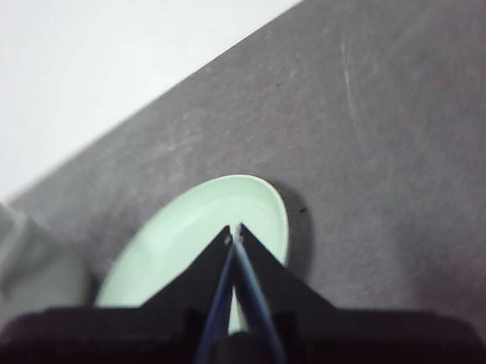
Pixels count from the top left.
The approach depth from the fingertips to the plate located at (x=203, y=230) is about 0.20 m.
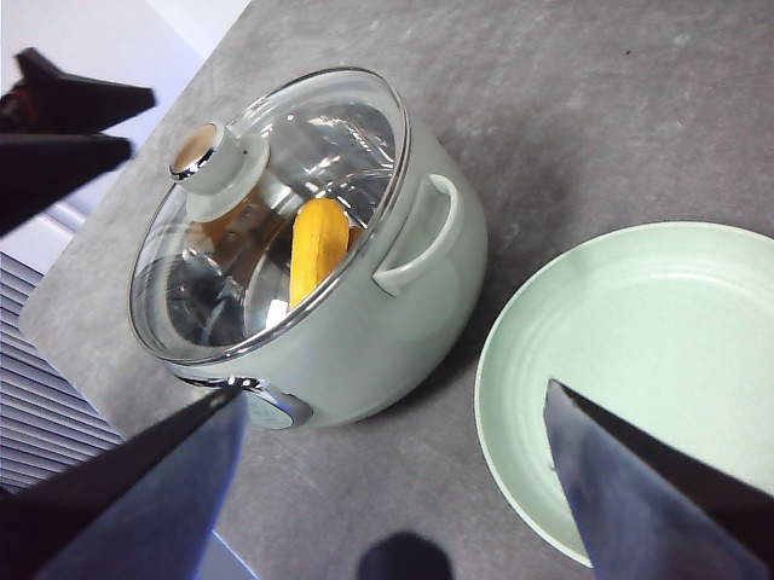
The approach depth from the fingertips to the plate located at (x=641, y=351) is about 0.17 m.
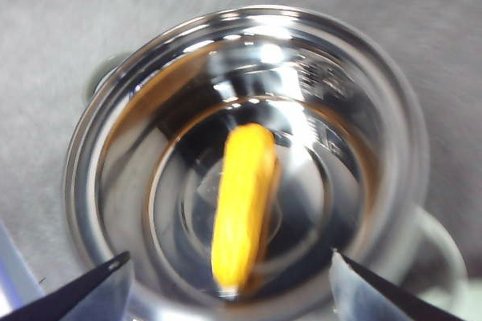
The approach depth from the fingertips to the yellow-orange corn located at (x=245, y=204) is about 0.13 m.
